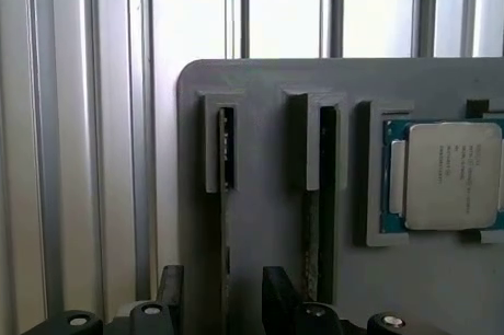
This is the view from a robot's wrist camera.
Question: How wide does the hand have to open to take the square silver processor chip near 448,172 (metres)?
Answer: 0.039

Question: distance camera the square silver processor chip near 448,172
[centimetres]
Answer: 16.6

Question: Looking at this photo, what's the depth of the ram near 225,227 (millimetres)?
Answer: 160

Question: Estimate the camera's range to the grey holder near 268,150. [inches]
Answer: 7.0

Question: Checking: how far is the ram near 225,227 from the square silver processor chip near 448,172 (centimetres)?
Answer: 9.0

